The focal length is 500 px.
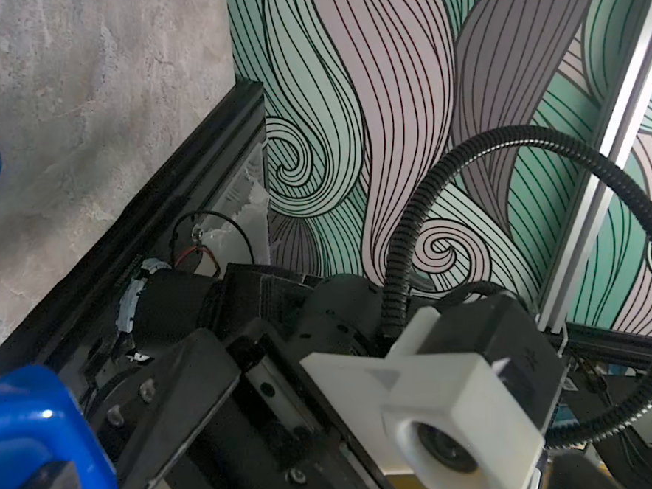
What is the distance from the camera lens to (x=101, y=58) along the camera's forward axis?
0.303 meters

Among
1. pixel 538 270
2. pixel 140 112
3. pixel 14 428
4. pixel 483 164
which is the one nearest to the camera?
pixel 14 428

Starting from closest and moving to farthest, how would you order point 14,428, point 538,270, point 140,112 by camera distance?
point 14,428, point 140,112, point 538,270

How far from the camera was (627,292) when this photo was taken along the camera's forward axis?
664 millimetres

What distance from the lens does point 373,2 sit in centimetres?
51.2

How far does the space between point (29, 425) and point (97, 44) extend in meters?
0.271

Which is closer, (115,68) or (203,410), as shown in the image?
(203,410)

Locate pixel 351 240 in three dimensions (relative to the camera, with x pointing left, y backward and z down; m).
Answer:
(-0.035, -0.713, -0.008)

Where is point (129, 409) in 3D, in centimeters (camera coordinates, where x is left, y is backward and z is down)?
(6.7, -17.2, 5.1)

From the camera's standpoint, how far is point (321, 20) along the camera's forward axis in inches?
20.96

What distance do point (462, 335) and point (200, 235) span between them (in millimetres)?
361

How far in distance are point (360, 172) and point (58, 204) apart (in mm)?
412

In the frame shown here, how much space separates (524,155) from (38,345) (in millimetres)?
518

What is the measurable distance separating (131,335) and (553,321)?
1.851ft

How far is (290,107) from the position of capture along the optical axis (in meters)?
0.604

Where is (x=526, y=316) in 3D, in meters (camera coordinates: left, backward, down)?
(-0.058, -0.149, 0.019)

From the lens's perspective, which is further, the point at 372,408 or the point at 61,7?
the point at 61,7

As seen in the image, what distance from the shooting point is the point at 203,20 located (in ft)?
1.374

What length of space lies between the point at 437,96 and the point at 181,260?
0.331 metres

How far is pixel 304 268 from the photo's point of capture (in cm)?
76.3

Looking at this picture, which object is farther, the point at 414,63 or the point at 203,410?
the point at 414,63

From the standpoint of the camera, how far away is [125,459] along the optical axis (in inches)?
5.73

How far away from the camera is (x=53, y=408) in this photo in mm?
94
